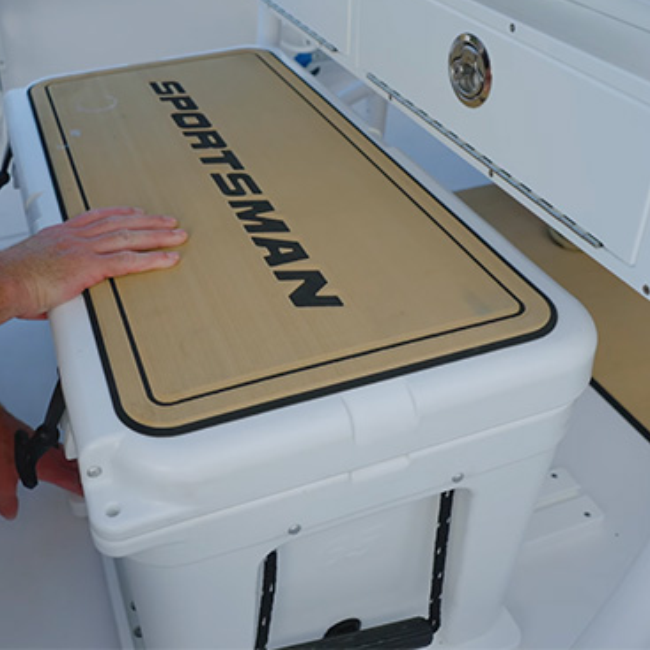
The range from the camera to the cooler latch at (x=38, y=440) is 99.0 cm.
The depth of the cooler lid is 104.0 cm.
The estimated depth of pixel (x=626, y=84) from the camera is 76.0 cm.
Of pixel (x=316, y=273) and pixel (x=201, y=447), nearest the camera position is pixel (x=201, y=447).
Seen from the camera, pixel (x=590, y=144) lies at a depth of 81.0 cm.
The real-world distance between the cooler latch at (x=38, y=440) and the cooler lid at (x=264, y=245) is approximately 32.3 cm.
